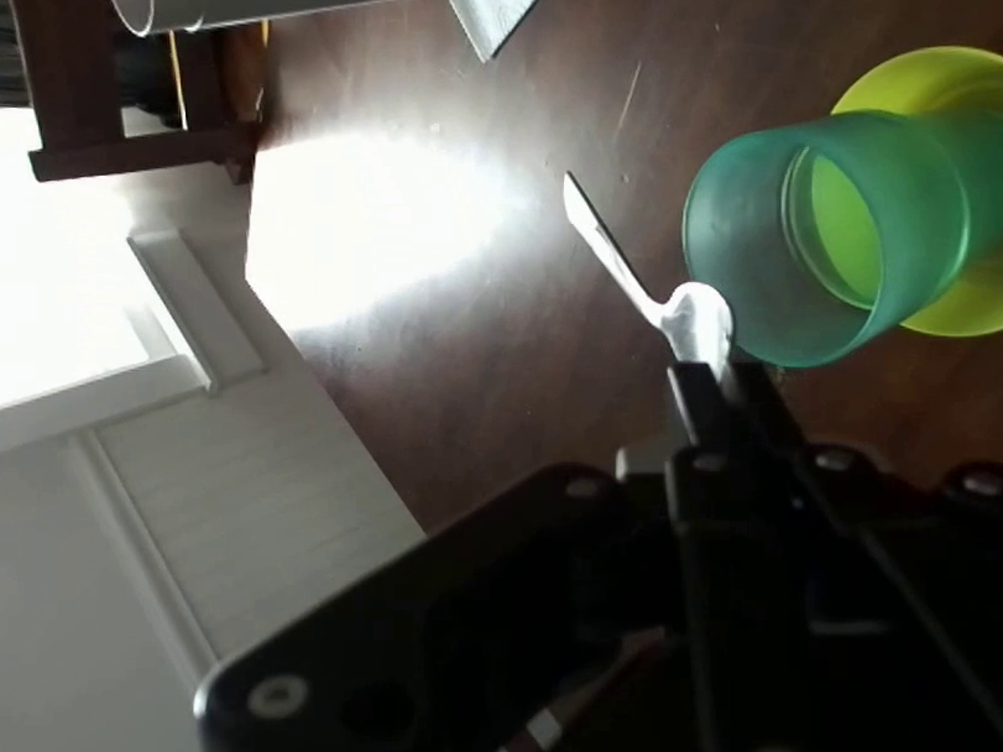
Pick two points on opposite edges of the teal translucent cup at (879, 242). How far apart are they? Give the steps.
Physical size: about 7.8 cm
Opposite edges: (809, 122), (919, 310)
Apparent size = sqrt((919 - 809)^2 + (310 - 122)^2) = 218 px
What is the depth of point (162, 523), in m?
1.58
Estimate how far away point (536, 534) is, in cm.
10.9
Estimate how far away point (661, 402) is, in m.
0.62
